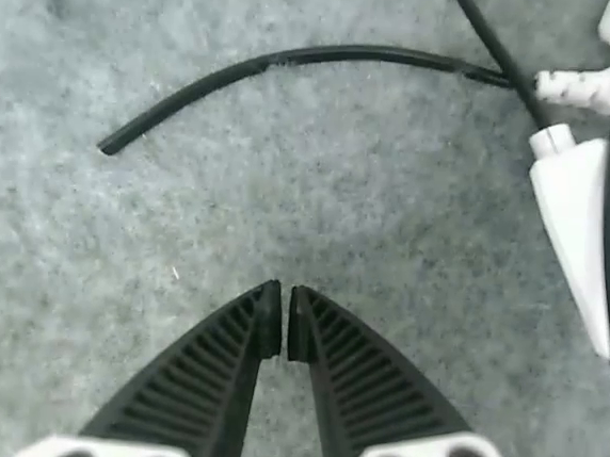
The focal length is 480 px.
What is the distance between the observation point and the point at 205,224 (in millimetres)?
139

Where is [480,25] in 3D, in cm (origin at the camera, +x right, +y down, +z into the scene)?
(5.2, -6.0, 14.0)

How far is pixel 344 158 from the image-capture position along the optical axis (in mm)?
140

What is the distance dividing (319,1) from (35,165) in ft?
0.31

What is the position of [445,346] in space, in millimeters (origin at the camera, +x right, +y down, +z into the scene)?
(40, 34, 136)

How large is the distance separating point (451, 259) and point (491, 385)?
37 mm

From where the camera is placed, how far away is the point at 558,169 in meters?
0.12

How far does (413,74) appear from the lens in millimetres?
140

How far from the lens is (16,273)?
138mm

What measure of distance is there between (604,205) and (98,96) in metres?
0.14

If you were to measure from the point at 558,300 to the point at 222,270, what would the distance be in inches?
3.80

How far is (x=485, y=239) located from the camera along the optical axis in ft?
0.45

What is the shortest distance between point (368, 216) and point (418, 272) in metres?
0.02

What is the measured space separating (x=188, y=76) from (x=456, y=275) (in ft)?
0.32

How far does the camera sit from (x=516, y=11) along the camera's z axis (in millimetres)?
141

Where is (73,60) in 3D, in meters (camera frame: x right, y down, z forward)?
(-0.067, -0.049, 0.142)

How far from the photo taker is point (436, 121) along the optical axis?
14.0 cm

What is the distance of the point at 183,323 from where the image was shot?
0.450 ft
